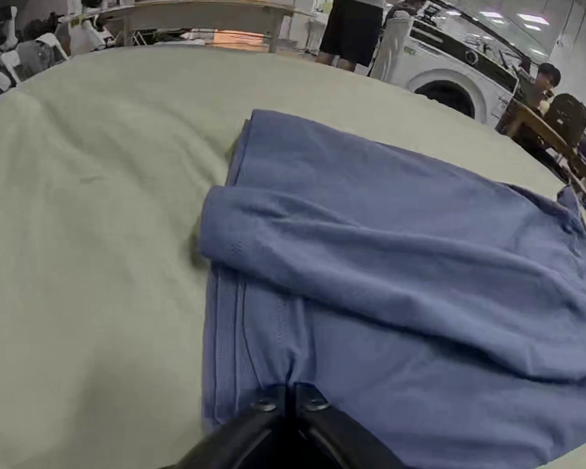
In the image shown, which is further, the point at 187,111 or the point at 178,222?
the point at 187,111

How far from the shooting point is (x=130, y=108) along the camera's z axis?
22.8cm

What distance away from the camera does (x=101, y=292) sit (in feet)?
0.314

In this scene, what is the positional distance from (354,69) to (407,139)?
1634mm

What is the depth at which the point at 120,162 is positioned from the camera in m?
0.160

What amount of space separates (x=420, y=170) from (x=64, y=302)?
275 millimetres

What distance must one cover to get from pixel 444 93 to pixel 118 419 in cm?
139.2

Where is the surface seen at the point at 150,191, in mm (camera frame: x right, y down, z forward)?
(-86, -28, 144)

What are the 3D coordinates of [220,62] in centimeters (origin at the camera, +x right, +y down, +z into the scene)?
(-14.6, -36.2, 46.5)

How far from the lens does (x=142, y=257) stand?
113 millimetres

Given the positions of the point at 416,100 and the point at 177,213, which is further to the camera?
the point at 416,100

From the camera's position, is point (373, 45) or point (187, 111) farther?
point (373, 45)

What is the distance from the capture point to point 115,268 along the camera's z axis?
0.345 feet

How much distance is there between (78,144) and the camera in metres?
0.169

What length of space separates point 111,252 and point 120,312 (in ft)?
0.112

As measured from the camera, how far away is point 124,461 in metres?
0.056

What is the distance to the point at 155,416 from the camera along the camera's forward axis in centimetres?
7.0

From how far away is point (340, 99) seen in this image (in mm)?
377

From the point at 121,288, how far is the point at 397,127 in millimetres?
378

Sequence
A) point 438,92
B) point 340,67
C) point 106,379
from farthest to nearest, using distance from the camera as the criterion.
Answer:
point 340,67 → point 438,92 → point 106,379

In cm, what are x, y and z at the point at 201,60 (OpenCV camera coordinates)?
(-18.8, -37.8, 46.6)

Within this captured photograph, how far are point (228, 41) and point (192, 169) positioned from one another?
203.59 inches

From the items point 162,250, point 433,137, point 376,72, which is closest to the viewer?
point 162,250
